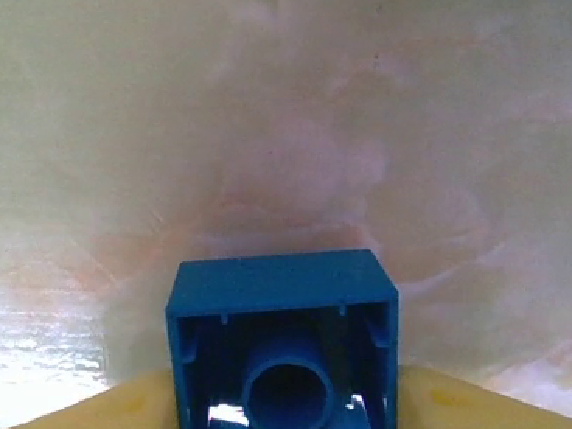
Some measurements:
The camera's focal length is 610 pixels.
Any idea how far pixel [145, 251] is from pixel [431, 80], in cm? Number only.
5.6

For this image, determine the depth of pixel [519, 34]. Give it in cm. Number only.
9.8

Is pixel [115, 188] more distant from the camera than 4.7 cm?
Yes

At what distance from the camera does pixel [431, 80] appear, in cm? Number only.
9.9

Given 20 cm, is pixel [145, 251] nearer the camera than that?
Yes

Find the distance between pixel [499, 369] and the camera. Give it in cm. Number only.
11.4

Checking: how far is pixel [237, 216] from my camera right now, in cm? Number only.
10.3

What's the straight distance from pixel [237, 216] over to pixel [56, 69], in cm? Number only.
3.8

